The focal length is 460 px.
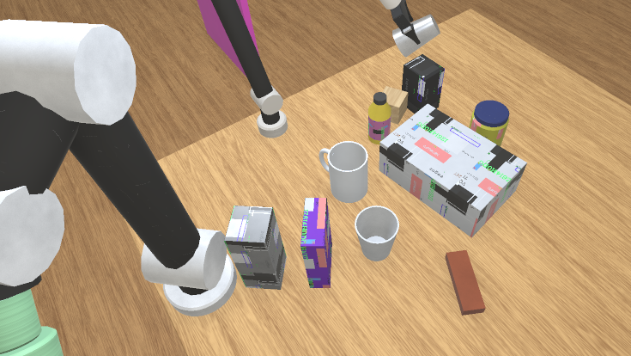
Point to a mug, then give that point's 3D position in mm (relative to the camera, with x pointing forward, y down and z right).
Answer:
(347, 181), at (953, 6, 66)

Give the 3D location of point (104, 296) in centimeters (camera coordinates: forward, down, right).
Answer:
(183.1, 44.9, -80.2)

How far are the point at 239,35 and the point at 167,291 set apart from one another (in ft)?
1.669

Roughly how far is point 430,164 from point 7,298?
71.9 centimetres

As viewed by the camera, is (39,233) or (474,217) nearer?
(39,233)

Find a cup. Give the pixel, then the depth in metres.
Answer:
(377,230), 0.942 metres

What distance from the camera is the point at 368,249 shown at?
0.882 m

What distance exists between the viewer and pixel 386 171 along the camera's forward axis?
103.8 centimetres

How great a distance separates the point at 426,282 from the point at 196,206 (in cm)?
52.1

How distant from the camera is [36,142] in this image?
473 mm

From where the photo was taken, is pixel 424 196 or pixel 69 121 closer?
pixel 69 121

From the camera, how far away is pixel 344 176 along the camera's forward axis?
94.3 cm

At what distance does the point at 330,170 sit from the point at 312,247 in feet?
0.768

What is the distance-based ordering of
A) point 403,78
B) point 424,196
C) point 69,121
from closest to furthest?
point 69,121
point 424,196
point 403,78

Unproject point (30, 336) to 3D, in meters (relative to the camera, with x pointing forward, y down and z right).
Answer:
(0.509, 0.165, -0.297)

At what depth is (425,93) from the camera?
108.8cm

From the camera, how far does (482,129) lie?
3.282ft

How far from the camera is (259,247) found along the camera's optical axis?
779 millimetres

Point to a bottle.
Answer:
[379,118]

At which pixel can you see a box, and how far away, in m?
[256, 247], 0.780 m

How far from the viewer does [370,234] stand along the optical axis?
0.948 meters
